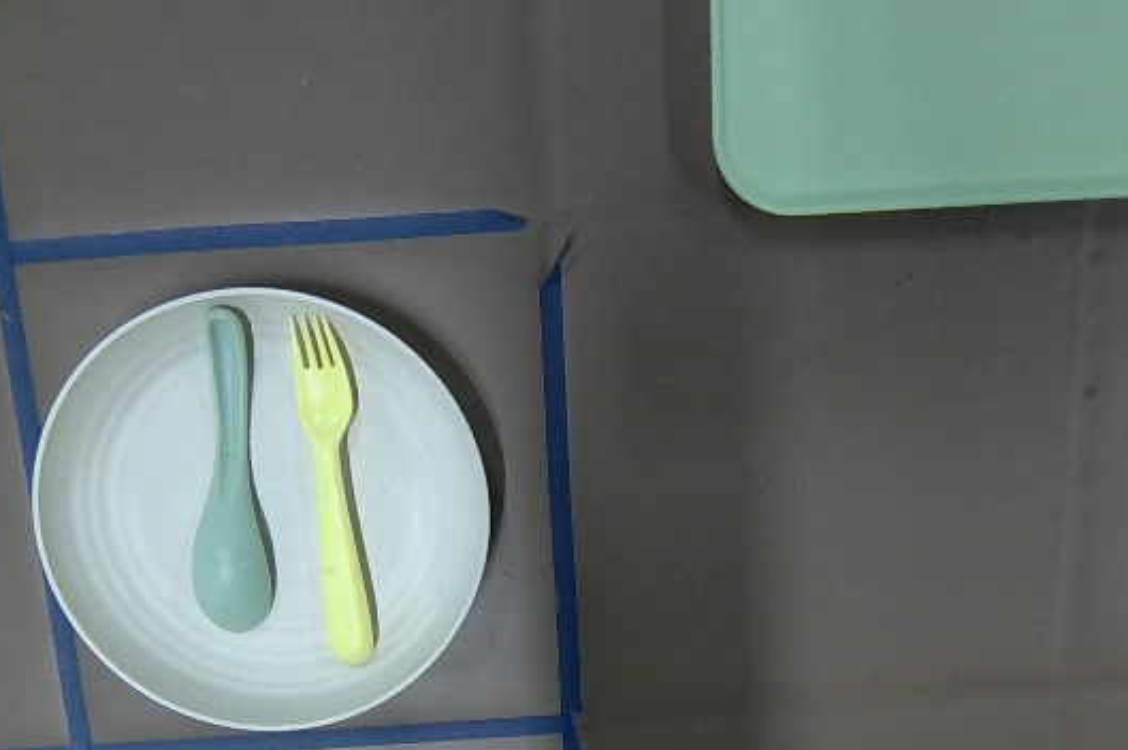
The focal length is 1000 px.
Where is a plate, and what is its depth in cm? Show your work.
Pixel: (124, 452)
Edge pixels: (33, 509), (489, 509)
Apparent span = 489 − 33 = 456 px
Real span ≈ 20.1 cm
Depth = focal length × real span ÷ apparent span = 1000 × 20.1 ÷ 456 = 44.1 cm
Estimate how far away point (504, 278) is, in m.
0.44
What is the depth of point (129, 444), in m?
0.45
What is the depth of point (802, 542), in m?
0.47
